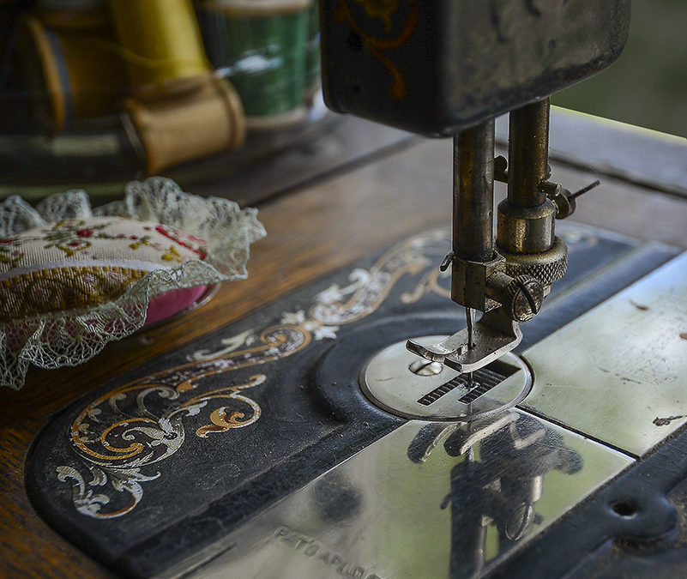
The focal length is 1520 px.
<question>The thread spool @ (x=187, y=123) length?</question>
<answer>3.5 cm</answer>
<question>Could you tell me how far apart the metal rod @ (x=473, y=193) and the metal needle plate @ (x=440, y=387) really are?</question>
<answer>5.6 cm</answer>
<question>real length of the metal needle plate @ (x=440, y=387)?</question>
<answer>3.9 cm</answer>
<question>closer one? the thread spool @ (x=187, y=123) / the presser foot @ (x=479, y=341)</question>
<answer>the presser foot</answer>
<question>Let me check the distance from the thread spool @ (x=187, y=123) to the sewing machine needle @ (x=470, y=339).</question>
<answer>15.9 cm</answer>
